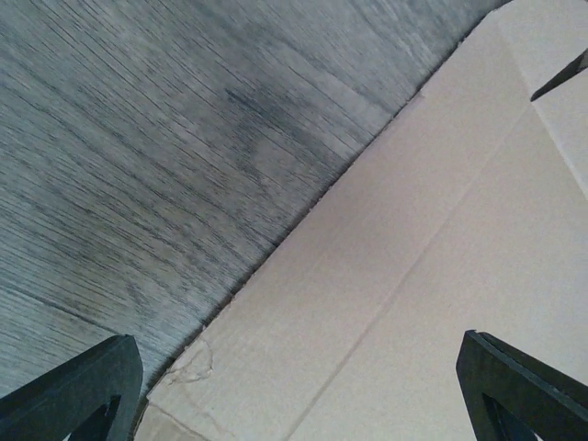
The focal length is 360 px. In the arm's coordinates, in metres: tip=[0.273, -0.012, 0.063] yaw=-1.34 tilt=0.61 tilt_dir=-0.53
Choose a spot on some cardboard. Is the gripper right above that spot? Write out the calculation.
Cardboard: at (452, 231)
Spot straight below the gripper: (240, 310)
Gap right in the image ≈ 0.119 m
Gap up in the image ≈ 0.029 m
Image right, in the arm's axes = (cos(yaw), sin(yaw)) = (cos(-1.34), sin(-1.34)) = (0.229, -0.973)
Image up, in the arm's axes = (-sin(yaw), cos(yaw)) = (0.973, 0.229)
Move = gap right × image right + gap up × image up = 0.119 × (0.229, -0.973) + 0.029 × (0.973, 0.229) = (0.055, -0.109) m
Target = tip + move = (0.273, -0.012) + (0.055, -0.109) = (0.328, -0.121) m
Length of the move = √(0.055² + (-0.109)²) = 0.122 m
Lined up (within 0.02 m)? 0.122 ≥ 0.02, so no
